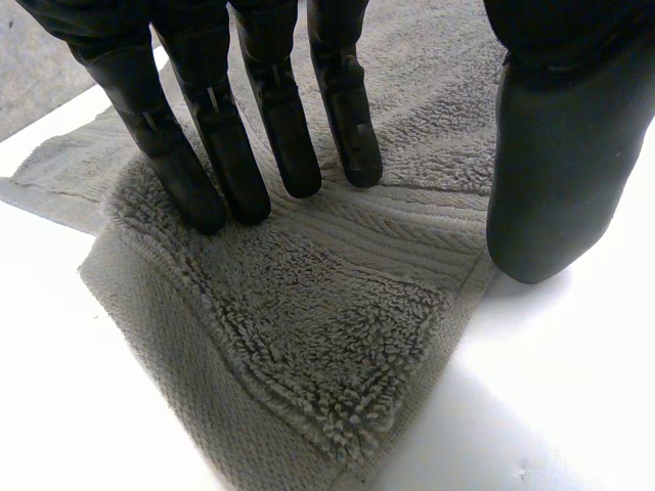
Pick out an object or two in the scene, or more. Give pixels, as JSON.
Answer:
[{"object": "towel", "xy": [307, 347]}]

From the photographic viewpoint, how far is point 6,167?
0.442 meters

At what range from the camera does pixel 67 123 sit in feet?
1.604

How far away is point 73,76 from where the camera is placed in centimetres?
54.8

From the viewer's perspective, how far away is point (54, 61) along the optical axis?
531 millimetres

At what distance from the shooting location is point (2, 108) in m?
0.512

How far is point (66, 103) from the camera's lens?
55.1 cm
